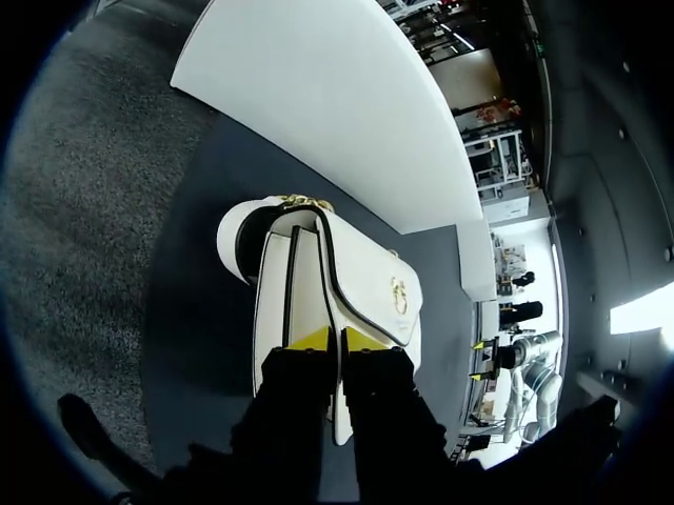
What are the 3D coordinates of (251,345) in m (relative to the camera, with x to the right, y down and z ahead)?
(-0.065, 0.072, 0.150)

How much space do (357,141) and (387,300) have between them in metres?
0.14

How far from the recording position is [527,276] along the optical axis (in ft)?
11.57

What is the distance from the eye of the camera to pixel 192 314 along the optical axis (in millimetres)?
121

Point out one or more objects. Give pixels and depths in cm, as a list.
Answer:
- smooth white bag [369, 278]: 13.0 cm

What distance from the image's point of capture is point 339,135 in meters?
0.18

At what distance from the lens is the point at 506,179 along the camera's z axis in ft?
9.68

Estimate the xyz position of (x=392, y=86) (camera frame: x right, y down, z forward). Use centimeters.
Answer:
(3.9, -11.6, 12.3)

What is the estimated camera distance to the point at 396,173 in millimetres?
219

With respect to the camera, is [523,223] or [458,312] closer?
[458,312]

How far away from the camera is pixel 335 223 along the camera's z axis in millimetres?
121

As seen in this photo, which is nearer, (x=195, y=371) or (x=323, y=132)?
(x=195, y=371)

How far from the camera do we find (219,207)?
0.15m

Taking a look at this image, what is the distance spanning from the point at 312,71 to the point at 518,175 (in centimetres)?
426.3

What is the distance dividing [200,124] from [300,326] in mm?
174

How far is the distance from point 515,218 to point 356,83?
5444mm

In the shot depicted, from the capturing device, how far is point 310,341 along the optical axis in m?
0.09

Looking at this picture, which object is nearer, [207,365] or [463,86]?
[207,365]
